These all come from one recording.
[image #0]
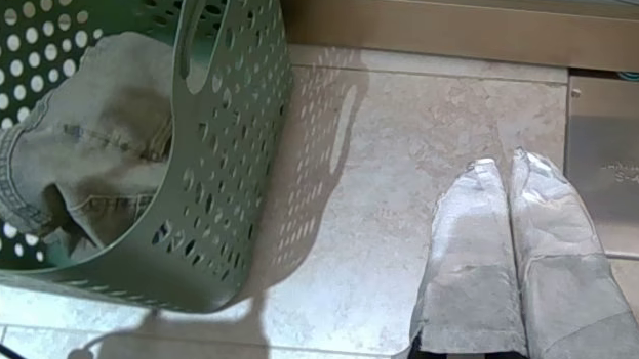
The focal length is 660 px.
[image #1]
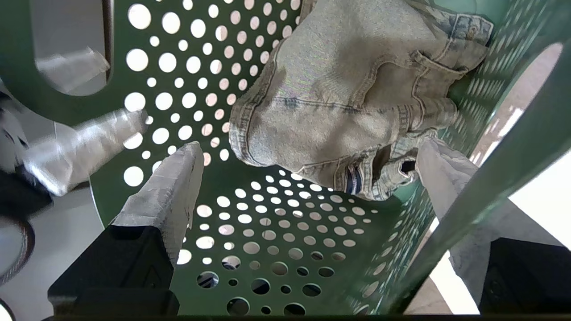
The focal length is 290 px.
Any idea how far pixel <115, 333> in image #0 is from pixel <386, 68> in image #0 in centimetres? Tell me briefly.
Around 41.8 centimetres.
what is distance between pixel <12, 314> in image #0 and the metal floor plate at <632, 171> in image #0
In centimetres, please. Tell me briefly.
Roughly 69.0 centimetres in a straight line.
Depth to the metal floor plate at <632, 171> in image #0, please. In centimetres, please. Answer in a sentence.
That's 65.9 centimetres.
